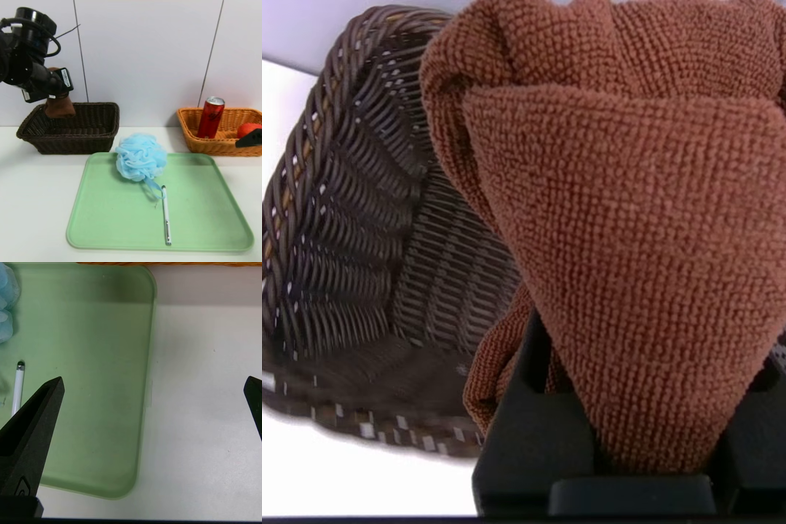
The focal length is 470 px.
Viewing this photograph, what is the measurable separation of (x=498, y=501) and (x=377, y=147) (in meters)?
0.22

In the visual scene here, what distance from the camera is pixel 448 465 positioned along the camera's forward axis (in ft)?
0.96

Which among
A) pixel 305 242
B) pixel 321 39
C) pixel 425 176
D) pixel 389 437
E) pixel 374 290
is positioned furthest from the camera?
pixel 321 39

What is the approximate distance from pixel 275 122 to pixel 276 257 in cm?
17.9

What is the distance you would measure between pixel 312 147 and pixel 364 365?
0.334 feet

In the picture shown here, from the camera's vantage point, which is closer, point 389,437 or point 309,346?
point 389,437

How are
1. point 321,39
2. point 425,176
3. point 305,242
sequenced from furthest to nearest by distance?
point 321,39 → point 425,176 → point 305,242

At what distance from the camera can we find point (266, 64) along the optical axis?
35.8 centimetres

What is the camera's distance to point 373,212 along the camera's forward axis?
0.871 feet

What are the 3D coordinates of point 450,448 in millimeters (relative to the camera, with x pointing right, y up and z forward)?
(-29, -76, 195)

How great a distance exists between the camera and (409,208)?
299 millimetres

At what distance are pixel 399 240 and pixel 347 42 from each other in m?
0.11

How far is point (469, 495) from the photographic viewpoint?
0.29m

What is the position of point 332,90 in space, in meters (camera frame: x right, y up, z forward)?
(-0.082, 0.075, 0.218)

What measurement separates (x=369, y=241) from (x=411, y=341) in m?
0.06

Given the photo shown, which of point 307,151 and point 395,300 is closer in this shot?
point 307,151

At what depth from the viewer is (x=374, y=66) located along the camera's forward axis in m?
0.23

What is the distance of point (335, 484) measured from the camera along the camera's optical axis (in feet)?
0.94

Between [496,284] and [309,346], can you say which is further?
[496,284]

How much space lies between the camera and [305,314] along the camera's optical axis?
0.742 feet

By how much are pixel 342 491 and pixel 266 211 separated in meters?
0.17

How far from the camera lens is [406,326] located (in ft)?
0.95

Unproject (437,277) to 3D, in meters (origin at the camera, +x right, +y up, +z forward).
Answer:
(-0.051, -0.009, 0.297)
